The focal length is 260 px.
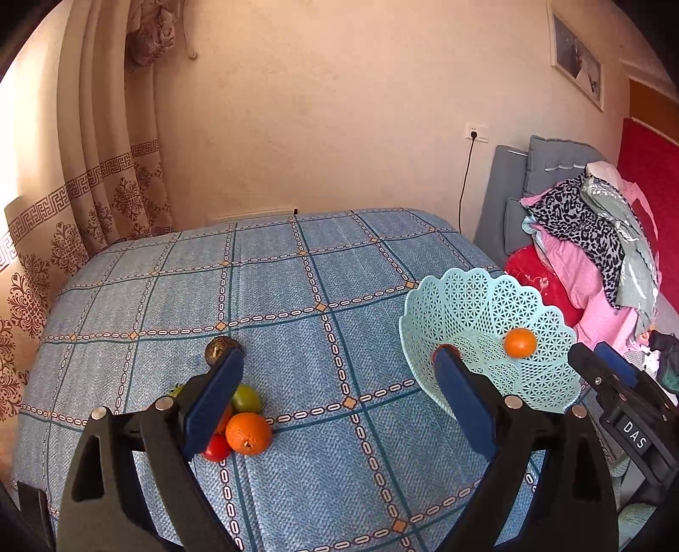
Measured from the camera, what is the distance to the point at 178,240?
0.448 m

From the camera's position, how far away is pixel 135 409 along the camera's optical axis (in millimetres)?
182

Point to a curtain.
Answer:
(85, 170)

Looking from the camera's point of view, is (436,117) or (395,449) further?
(436,117)

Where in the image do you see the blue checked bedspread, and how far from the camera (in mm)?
(297, 297), 332 mm

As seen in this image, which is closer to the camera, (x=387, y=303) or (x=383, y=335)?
(x=383, y=335)

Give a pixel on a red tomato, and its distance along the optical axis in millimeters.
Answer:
[217,449], 164 millimeters

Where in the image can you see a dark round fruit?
[217,348]

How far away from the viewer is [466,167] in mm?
1223

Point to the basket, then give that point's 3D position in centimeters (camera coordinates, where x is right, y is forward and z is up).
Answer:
(488,314), at (19.4, 29.2, -4.6)

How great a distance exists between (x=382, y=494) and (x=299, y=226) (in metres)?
0.453

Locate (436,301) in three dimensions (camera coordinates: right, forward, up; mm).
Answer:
(118, 293, -26)

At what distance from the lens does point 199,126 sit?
822 millimetres

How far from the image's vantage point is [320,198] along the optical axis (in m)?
1.159

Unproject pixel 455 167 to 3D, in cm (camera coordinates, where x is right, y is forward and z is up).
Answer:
(63.6, 121.2, 59.8)

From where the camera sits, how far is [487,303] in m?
0.295

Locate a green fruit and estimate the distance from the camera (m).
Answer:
(247, 398), 0.201 m

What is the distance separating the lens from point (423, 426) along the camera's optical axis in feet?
0.665

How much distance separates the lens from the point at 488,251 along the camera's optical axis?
1.423 meters

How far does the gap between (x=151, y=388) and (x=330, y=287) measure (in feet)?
0.844

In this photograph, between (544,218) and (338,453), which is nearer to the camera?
(338,453)

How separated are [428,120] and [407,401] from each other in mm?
1247

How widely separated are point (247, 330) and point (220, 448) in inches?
5.67
